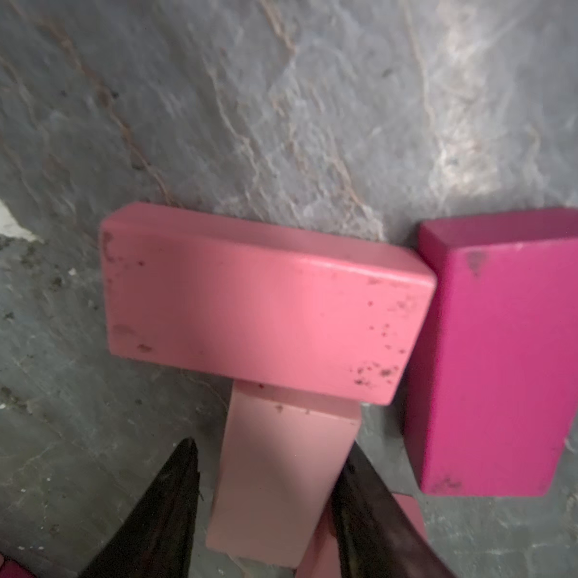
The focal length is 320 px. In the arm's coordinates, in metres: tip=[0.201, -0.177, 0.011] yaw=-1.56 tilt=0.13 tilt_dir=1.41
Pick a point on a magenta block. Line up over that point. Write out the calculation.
Magenta block: at (504, 349)
Going straight down, the gripper lands at: (264, 459)
Offset right in the picture ≈ 0.046 m
Offset up in the picture ≈ 0.049 m
Picture right, in the arm's axes = (cos(yaw), sin(yaw)) = (cos(-1.56), sin(-1.56)) = (0.011, -1.000)
Picture up, in the arm's axes = (-sin(yaw), cos(yaw)) = (1.000, 0.011)
Move = offset right × picture right + offset up × picture up = 0.046 × (0.011, -1.000) + 0.049 × (1.000, 0.011) = (0.050, -0.045) m
Goal = tip + move = (0.201, -0.177) + (0.050, -0.045) = (0.251, -0.222) m
Length of the move = √(0.050² + (-0.045)²) = 0.067 m
Lined up before moving (within 0.02 m)? 0.067 ≥ 0.02, so no
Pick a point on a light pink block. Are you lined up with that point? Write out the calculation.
Light pink block: at (279, 475)
Going straight down, the gripper lands at: (264, 459)
Offset right in the picture ≈ 0.005 m
Offset up in the picture ≈ 0.014 m, ignoring height (the point only appears below the landing spot because of the viewpoint)
Picture right, in the arm's axes = (cos(yaw), sin(yaw)) = (cos(-1.56), sin(-1.56)) = (0.011, -1.000)
Picture up, in the arm's axes = (-sin(yaw), cos(yaw)) = (1.000, 0.011)
Move = offset right × picture right + offset up × picture up = 0.005 × (0.011, -1.000) + 0.014 × (1.000, 0.011) = (0.014, -0.005) m
Goal = tip + move = (0.201, -0.177) + (0.014, -0.005) = (0.215, -0.182) m
Length of the move = √(0.014² + (-0.005)²) = 0.015 m
Lined up (within 0.02 m)? 0.015 < 0.02, so yes
